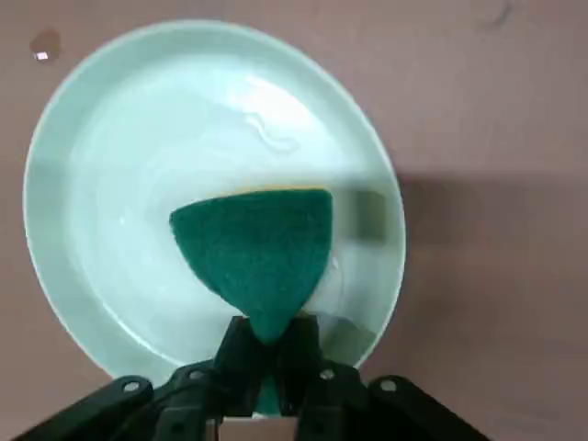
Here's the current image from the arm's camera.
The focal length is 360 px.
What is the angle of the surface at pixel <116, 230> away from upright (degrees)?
86°

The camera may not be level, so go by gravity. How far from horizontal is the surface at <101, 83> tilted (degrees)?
50°

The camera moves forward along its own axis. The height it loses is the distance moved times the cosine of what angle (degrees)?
16°

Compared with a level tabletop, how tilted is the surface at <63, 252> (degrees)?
26°

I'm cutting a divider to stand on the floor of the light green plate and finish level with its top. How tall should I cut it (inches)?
0.6 inches

